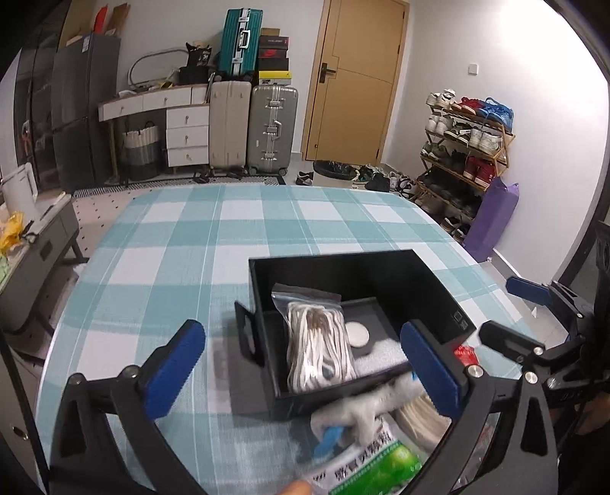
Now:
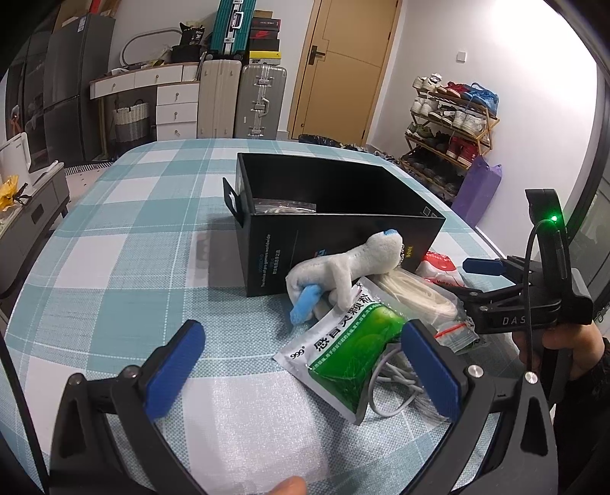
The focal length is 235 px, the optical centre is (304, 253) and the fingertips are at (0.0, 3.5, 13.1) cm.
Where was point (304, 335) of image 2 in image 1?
[326, 464]
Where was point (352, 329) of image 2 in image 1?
[369, 466]
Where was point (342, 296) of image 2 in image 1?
[364, 437]
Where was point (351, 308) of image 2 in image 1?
[370, 445]
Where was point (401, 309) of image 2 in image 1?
[417, 452]
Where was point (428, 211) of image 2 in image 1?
[459, 317]
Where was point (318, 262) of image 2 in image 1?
[344, 411]
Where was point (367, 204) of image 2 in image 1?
[393, 294]
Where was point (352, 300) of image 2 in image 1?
[372, 438]
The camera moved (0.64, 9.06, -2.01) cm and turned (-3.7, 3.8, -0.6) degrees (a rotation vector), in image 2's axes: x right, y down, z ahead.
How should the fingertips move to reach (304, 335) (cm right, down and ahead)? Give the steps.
Match in image 1: (326, 464)
Lens distortion: too large to triangulate
Depth ≈ 14.6 cm
Right of the camera ≈ 0.1 cm
Down from the camera ≈ 5.4 cm
From the fingertips = (right, down, depth) - fingertips = (0.1, 5.4, 14.6) - (0.0, 3.5, 13.1) = (0.1, 1.9, 1.5) cm
Would closing now pinch that exact spot? no
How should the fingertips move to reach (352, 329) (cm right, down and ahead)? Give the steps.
Match in image 1: (369, 466)
Lens distortion: too large to triangulate
Depth ≈ 13.3 cm
Right of the camera ≈ 2.9 cm
Down from the camera ≈ 4.6 cm
From the fingertips = (right, down, depth) - fingertips = (2.9, 4.6, 13.3) - (0.0, 3.5, 13.1) = (2.9, 1.1, 0.2) cm
Would closing now pinch that exact spot? maybe
